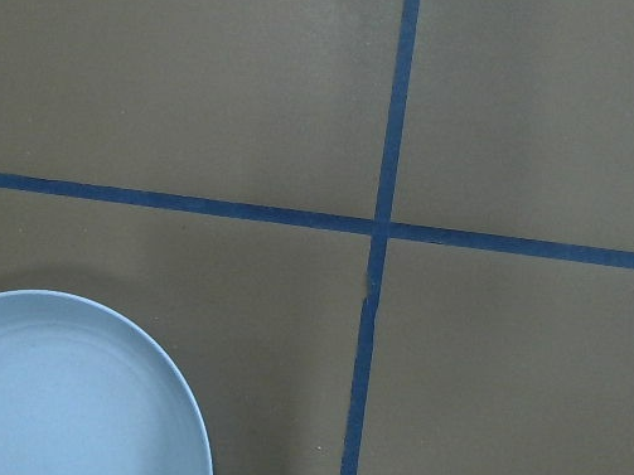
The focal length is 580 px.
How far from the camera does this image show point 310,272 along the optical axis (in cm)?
37.7

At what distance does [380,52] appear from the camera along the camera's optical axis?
0.39 metres

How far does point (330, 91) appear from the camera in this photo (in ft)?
1.26

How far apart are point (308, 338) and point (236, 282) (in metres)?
0.06

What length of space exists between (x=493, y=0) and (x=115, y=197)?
0.918 ft

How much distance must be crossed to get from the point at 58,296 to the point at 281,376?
0.15 meters

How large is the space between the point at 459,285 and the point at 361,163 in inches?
3.93

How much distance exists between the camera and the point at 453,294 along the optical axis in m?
0.37

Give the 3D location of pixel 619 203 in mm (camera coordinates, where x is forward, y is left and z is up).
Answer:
(371, -188, 21)

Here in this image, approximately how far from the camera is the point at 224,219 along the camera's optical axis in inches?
15.04

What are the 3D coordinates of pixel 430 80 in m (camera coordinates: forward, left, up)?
(0.382, -0.073, 0.102)

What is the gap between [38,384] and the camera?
1.233 feet

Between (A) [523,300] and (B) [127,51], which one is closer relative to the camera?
(A) [523,300]

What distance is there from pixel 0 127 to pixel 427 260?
0.997 feet

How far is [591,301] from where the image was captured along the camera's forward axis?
0.37 metres

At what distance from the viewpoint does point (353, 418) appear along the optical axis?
0.37 m

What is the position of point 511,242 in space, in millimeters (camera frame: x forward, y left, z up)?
(372, -122, -3)

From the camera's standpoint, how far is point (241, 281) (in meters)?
0.38

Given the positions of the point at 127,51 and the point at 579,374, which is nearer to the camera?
the point at 579,374

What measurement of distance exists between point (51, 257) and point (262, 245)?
0.14 metres
